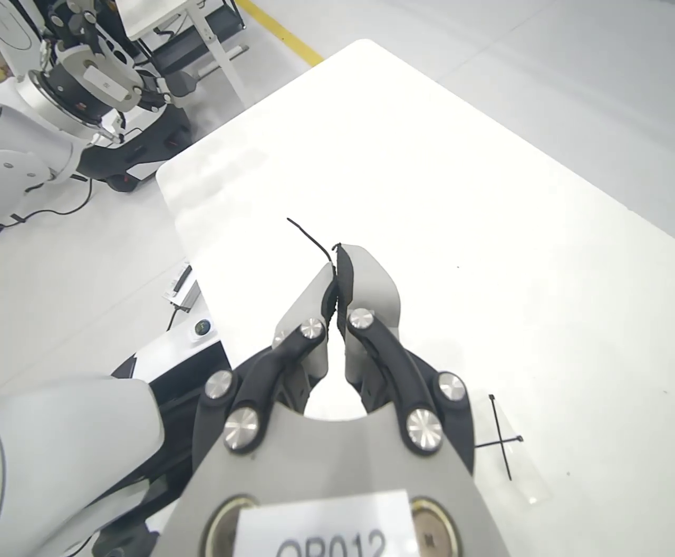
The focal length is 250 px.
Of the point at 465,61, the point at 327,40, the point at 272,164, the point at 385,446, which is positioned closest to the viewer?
the point at 385,446

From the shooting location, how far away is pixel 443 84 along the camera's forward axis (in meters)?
1.25

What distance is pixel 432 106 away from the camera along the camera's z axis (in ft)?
1.45

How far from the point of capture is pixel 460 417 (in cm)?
6.4

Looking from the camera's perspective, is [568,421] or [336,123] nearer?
[568,421]

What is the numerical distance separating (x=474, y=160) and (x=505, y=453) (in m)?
0.41

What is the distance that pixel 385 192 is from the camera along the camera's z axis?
15.89 inches

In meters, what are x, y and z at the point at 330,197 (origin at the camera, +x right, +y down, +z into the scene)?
(-0.017, -0.121, 0.422)

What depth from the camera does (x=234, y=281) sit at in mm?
404

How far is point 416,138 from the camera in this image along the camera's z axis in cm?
42.6

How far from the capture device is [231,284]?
402 mm

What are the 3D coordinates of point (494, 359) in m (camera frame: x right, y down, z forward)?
(0.192, 0.117, 0.298)

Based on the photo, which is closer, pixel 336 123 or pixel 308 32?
pixel 336 123

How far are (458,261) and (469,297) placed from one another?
5.4 centimetres

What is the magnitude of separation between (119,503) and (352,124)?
764 mm

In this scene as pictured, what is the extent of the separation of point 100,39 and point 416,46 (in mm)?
1661

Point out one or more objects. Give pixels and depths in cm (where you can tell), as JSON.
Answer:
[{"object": "white table", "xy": [422, 174], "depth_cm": 40.0}, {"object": "thin black zip tie", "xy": [309, 237]}]

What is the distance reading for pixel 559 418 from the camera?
26.6cm
